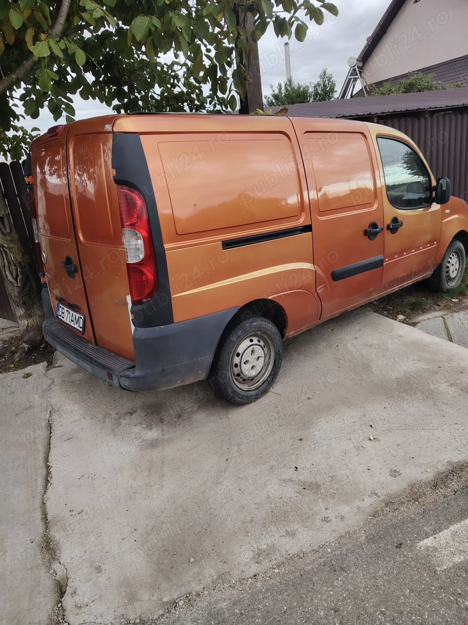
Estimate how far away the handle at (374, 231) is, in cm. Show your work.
Edges: (376, 222), (364, 235)
Actual span ~ 13.9 cm
Span in the image = sqrt((376 - 364)**2 + (235 - 222)**2) = 18 px
Focal length ~ 430 px
Distance from the camera = focal length * actual span / span in the image = 430 * 13.9 / 18 = 332.1 cm
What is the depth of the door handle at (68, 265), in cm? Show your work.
Edges: (62, 261), (74, 276)
Actual span ~ 12.7 cm
Span in the image = sqrt((74 - 62)**2 + (276 - 261)**2) = 19 px
Distance from the camera = focal length * actual span / span in the image = 430 * 12.7 / 19 = 287.4 cm
